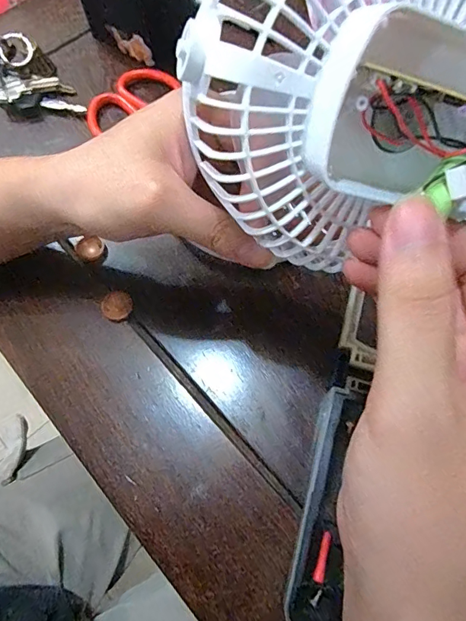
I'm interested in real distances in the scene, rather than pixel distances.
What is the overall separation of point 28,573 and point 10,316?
0.794 ft

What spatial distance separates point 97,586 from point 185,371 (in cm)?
29.4

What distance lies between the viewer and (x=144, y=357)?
0.954ft

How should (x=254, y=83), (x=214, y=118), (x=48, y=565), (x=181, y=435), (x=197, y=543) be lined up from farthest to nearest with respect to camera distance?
(x=48, y=565) → (x=181, y=435) → (x=197, y=543) → (x=214, y=118) → (x=254, y=83)

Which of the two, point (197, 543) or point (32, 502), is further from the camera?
point (32, 502)

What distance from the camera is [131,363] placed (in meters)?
0.29

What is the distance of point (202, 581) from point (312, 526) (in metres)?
0.07

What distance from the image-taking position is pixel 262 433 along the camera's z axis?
10.52 inches

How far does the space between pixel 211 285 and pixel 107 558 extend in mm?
309

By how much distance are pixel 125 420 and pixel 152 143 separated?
0.17m

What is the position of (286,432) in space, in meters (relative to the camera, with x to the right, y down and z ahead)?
(0.033, 0.075, 0.264)

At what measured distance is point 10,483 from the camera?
0.41m

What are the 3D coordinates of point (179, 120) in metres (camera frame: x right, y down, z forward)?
(-0.024, -0.086, 0.193)

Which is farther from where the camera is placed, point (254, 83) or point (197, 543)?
point (197, 543)

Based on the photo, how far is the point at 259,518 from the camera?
249 mm

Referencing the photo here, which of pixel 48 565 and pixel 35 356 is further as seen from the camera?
pixel 48 565

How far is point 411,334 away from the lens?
0.12 metres

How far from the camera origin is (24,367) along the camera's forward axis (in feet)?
0.95

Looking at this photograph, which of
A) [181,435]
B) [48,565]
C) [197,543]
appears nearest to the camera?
[197,543]

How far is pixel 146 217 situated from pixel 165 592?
37.2 cm

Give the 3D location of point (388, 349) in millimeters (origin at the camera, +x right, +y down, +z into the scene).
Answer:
(44, 11, 121)

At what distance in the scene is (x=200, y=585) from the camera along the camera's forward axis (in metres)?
0.24

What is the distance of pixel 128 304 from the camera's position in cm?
29.8
